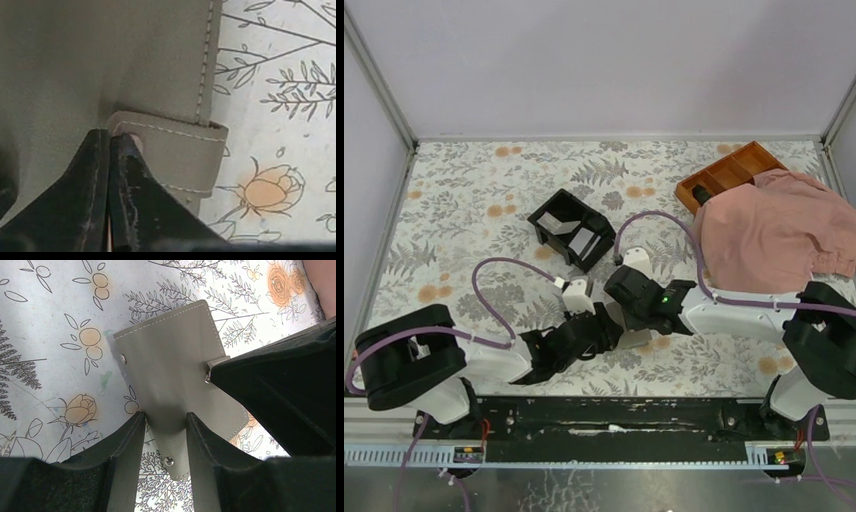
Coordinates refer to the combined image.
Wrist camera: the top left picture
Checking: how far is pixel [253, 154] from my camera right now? The depth is 182 mm.
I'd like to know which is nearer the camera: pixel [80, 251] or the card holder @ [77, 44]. Pixel [80, 251], I think.
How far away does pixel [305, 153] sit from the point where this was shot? 183 mm or so.
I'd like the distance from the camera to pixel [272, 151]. Roughly 182 mm.
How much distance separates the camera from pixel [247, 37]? 169 mm, roughly.
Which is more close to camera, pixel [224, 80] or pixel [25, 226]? Pixel [25, 226], by the look of it.
